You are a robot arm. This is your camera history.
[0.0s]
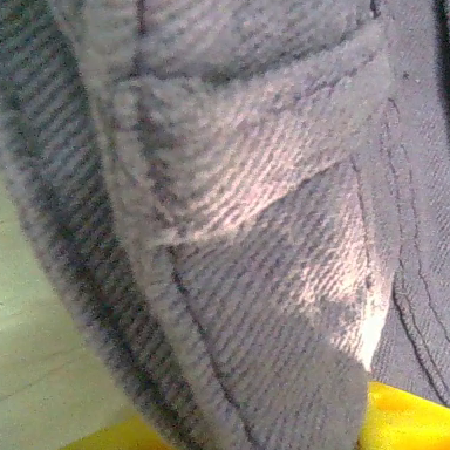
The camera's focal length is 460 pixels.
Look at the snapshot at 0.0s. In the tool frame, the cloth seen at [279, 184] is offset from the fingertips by zero inches left, two inches up and one inch back.
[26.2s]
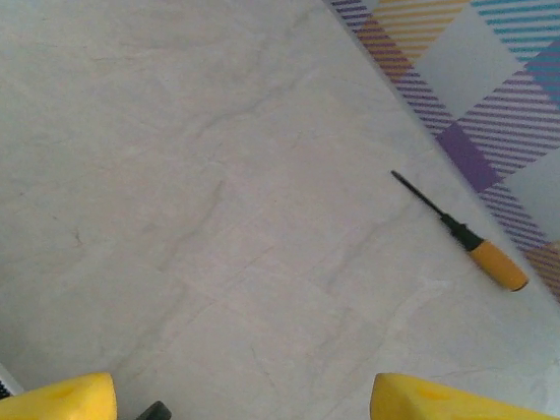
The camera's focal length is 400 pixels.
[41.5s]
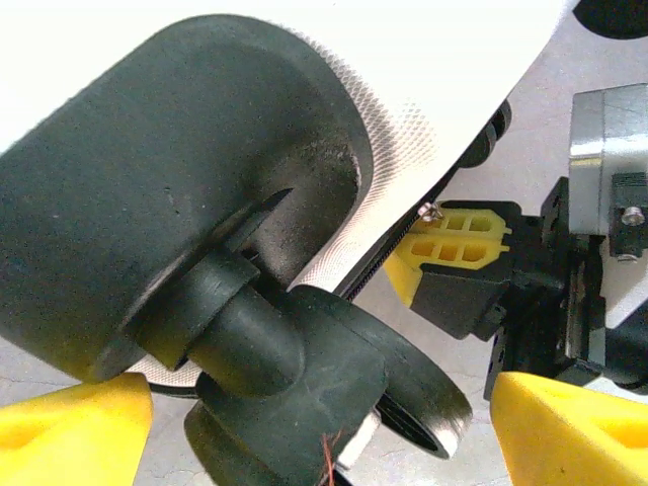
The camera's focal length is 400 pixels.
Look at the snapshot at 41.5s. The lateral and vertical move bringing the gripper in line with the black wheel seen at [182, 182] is one inch left and two inches up.
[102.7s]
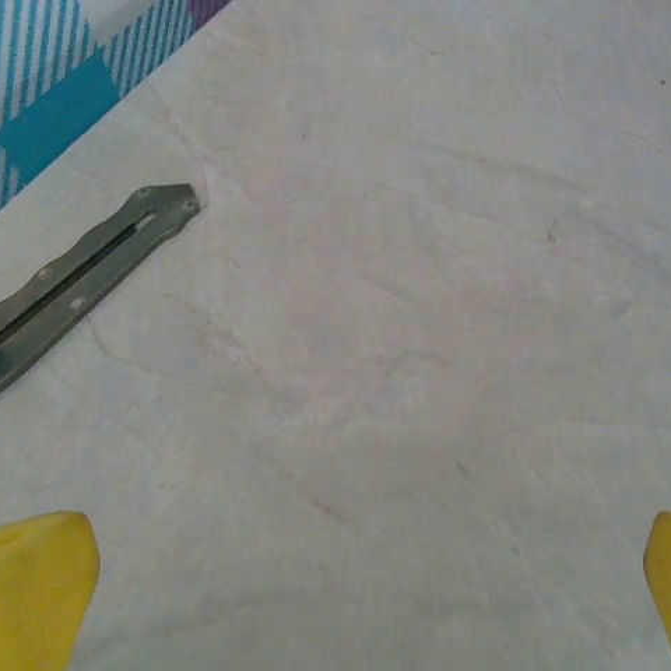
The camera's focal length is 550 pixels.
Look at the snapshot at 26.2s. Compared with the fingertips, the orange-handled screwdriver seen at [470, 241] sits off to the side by nine inches right.
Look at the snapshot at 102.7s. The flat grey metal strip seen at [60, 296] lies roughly seven inches from the fingertips.
